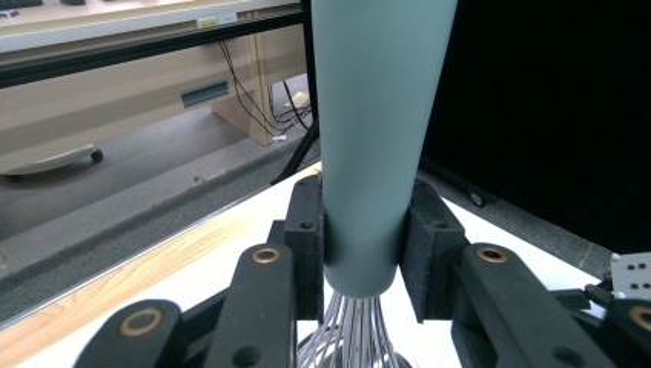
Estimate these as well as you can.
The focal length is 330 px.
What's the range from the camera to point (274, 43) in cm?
About 154.3cm

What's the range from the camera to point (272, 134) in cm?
About 182.4cm

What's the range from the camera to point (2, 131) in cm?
About 105.5cm

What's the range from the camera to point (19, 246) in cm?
About 127.1cm

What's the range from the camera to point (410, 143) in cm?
About 7.5cm

